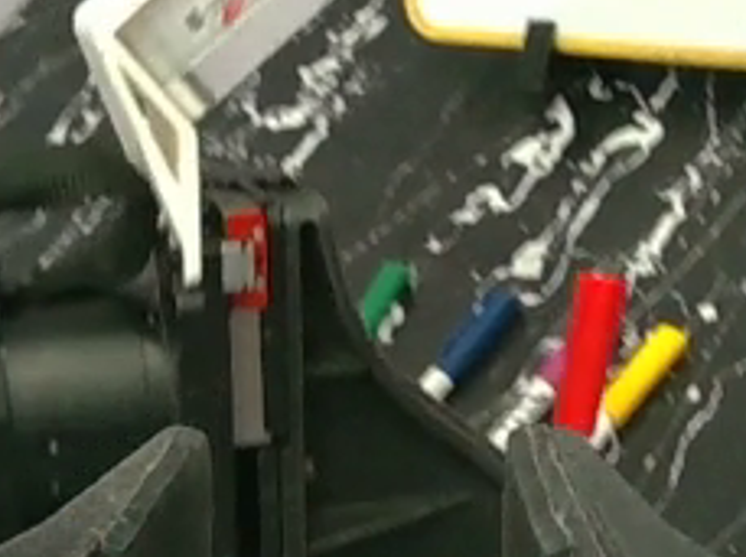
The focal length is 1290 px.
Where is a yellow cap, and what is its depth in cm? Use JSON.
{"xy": [666, 343], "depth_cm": 46.2}
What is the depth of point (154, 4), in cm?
23.3
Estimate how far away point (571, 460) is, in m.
0.126
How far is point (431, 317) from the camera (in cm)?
52.1
